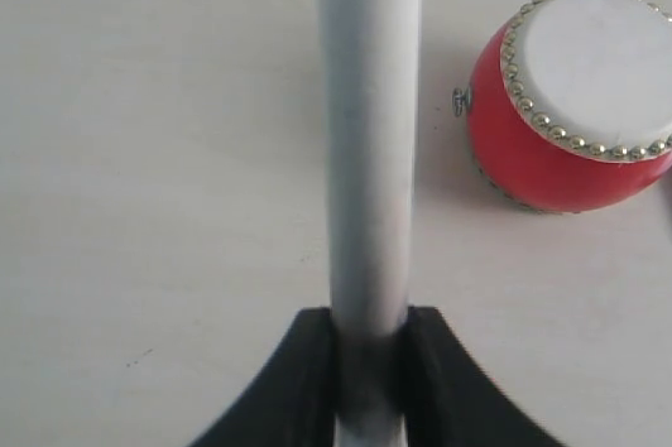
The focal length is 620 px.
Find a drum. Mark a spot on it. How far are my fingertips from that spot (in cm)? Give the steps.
Where the fingertips would meet: at (369, 353), depth ≈ 12.0 cm
Drum: at (584, 96), depth ≈ 35.5 cm
Ahead = object depth - fingertip depth = 35.5 - 12.0 = 23.5 cm
Right of the fingertips ≈ 12.5 cm
Down from the fingertips ≈ -8.4 cm
Total distance = √(ahead² + right² + down²) = √(23.5² + 12.5² + (-8.4)²) = 27.9 cm
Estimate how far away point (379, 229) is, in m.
0.094
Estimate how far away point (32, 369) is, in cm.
37.9
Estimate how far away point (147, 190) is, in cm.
42.8
